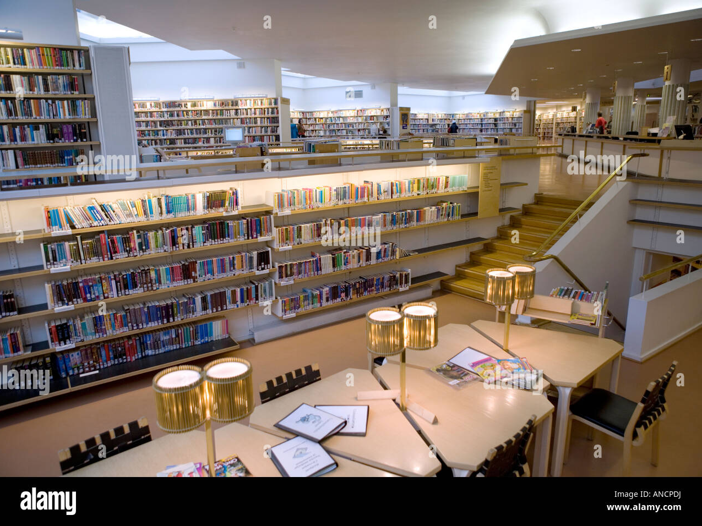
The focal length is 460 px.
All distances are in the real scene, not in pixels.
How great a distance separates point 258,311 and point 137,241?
176 cm

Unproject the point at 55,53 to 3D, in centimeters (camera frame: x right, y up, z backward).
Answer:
(-412, 292, -636)

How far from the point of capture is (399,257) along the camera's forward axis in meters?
6.69

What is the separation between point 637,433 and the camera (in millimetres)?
3120

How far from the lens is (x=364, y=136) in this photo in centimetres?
1925

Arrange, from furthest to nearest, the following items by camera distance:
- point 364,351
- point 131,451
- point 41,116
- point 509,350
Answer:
point 41,116 > point 364,351 > point 509,350 > point 131,451

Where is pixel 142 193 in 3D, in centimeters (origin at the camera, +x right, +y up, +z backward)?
(-219, 73, -480)

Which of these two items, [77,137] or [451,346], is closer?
[451,346]

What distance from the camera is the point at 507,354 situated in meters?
3.54

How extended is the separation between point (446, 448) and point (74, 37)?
7790 mm

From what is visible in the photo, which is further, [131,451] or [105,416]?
[105,416]

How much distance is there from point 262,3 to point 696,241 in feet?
25.2

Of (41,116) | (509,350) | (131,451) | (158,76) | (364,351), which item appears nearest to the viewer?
(131,451)

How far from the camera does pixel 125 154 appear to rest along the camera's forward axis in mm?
6974

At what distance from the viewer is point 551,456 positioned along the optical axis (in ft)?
11.5

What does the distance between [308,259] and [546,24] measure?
737 cm

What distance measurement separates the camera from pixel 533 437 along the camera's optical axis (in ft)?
10.7

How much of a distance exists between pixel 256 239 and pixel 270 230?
21 cm

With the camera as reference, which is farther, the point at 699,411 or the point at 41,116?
the point at 41,116

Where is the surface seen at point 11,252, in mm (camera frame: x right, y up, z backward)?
(-3216, 96, -4326)

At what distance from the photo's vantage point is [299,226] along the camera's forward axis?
18.6ft

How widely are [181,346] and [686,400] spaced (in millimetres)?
5189

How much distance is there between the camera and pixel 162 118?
13.0 meters
